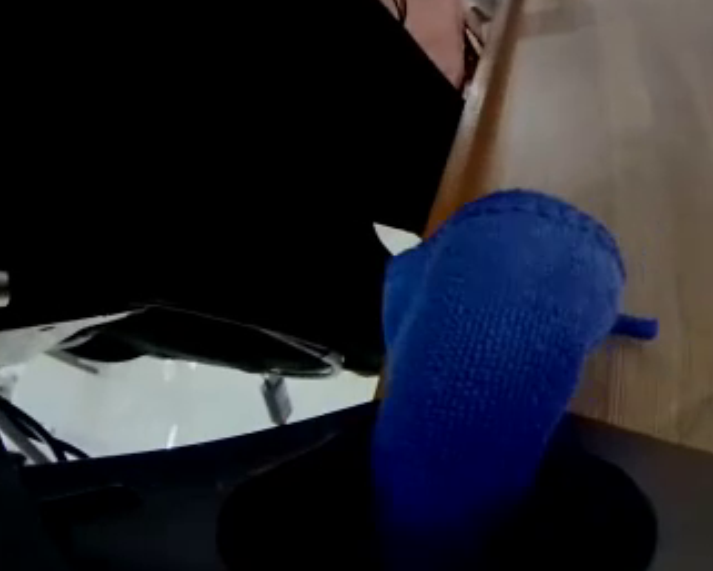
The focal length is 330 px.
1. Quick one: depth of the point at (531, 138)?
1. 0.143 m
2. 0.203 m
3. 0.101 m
1.
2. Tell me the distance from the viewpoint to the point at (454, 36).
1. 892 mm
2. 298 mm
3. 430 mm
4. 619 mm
4.
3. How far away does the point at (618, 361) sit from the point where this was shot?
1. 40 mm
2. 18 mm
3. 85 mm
3.
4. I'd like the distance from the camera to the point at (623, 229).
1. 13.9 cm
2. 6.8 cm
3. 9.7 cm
3.
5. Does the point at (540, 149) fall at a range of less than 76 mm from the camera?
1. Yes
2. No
2.
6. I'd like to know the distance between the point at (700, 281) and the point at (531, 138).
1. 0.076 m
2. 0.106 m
2.
